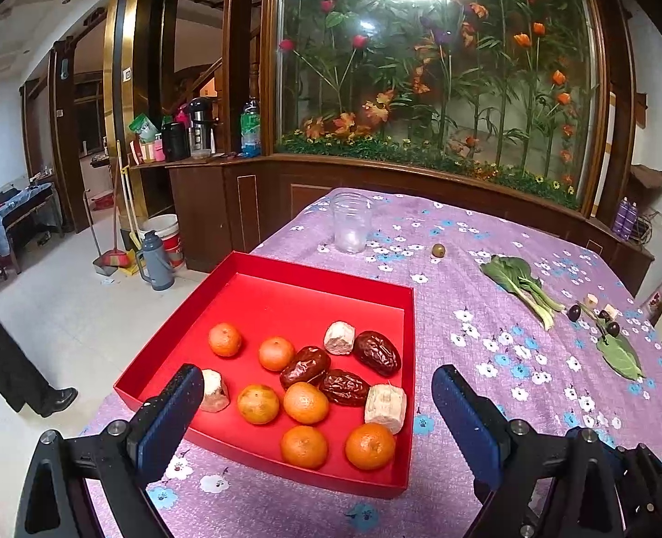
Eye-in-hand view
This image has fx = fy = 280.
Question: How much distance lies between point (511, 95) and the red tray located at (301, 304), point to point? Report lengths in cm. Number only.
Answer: 149.8

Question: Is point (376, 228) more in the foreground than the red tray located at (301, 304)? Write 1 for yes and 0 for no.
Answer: 0

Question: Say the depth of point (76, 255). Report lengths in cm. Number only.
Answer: 193.4

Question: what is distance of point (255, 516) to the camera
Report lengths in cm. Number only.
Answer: 13.6

